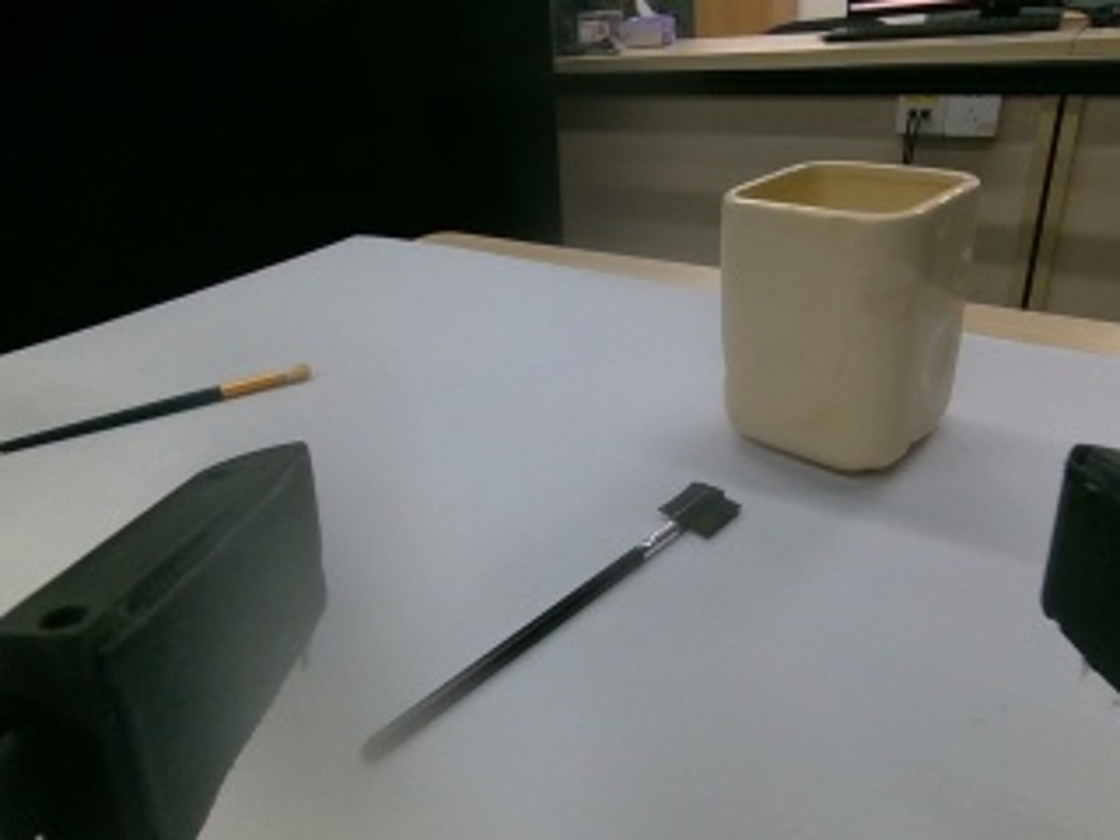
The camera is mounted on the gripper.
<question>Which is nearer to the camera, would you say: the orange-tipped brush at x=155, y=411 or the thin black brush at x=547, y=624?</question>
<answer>The thin black brush.</answer>
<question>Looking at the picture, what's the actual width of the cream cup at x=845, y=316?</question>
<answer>Approx. 0.096 m.</answer>
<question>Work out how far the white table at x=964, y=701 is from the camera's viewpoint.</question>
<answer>Approx. 0.215 m.</answer>
